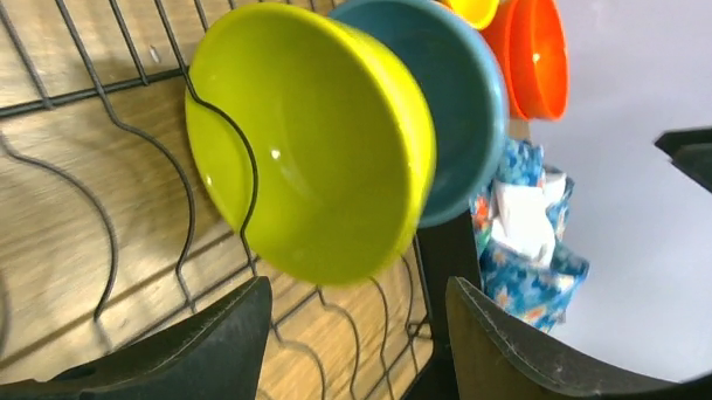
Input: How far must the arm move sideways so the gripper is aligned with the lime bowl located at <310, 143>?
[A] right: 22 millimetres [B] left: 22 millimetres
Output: B
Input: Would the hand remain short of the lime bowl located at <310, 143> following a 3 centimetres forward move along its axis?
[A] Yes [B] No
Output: A
